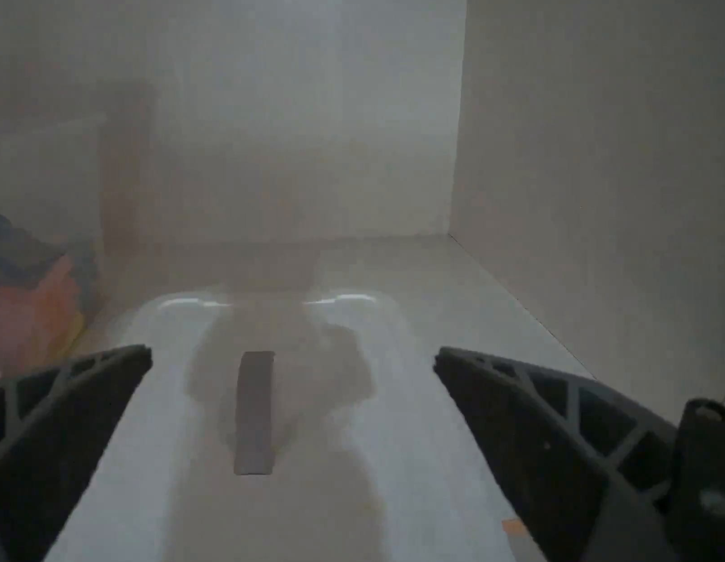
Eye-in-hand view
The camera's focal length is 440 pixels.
depth at the surface at x=90, y=3 (centimeters) = 51.2
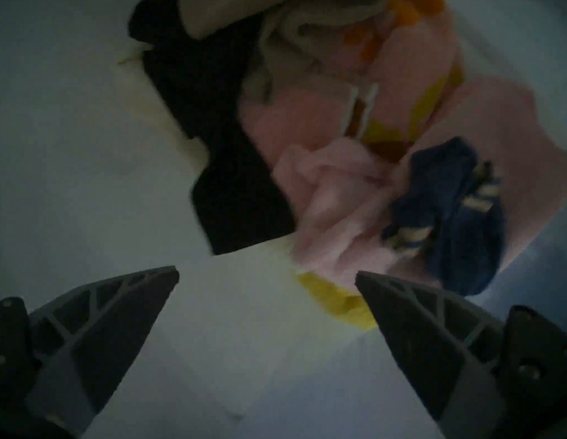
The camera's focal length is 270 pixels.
depth at the black garment at x=221, y=161 (centimeters) = 21.9
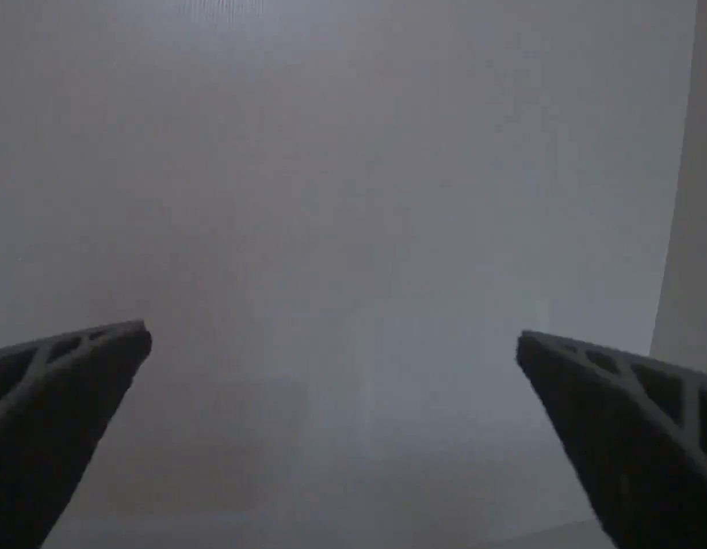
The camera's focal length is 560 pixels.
depth at the surface at x=619, y=338 (centimeters) = 75.2
